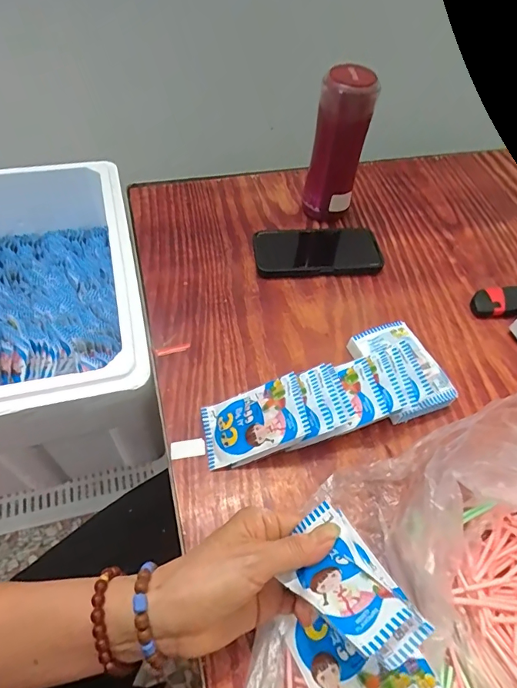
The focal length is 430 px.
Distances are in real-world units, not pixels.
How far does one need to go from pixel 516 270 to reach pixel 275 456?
436 millimetres

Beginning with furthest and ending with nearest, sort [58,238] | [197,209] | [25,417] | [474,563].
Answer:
[58,238] > [197,209] > [25,417] > [474,563]

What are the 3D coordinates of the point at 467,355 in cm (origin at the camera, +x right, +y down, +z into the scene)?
(24.2, 1.3, 50.1)

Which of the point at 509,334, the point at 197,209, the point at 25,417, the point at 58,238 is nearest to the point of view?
the point at 25,417

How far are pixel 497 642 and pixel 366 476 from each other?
14.6 centimetres

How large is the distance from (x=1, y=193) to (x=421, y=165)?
0.677 m

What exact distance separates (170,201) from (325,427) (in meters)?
0.423

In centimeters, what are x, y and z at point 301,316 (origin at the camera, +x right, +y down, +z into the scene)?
(5.2, -3.3, 52.0)

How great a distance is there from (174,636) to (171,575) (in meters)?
0.033

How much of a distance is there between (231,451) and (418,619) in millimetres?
201

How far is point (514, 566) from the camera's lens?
35.4 centimetres

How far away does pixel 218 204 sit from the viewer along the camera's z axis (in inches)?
25.47

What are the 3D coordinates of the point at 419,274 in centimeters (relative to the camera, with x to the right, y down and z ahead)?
(21.5, -9.2, 57.6)

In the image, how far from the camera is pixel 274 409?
1.318ft

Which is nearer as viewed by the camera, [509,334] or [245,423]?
[245,423]

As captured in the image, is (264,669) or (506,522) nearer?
(264,669)

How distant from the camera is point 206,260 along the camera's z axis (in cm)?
57.5

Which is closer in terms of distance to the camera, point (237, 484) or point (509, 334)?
point (237, 484)

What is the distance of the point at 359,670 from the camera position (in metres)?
0.312

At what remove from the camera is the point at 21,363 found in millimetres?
617

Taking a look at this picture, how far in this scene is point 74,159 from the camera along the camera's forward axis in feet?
2.083

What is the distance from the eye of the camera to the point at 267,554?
274 mm

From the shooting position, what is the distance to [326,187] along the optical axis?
588mm
